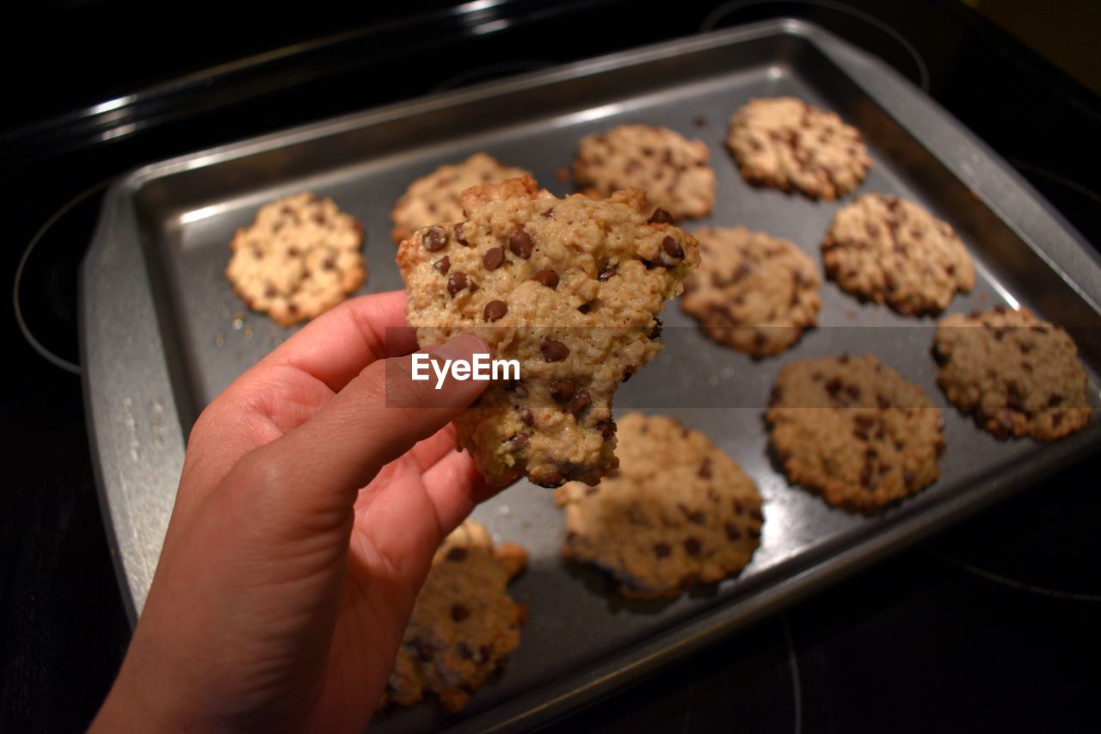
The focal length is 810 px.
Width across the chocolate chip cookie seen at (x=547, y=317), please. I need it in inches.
3.0 in.
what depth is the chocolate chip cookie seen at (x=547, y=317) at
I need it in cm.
20.8 cm.
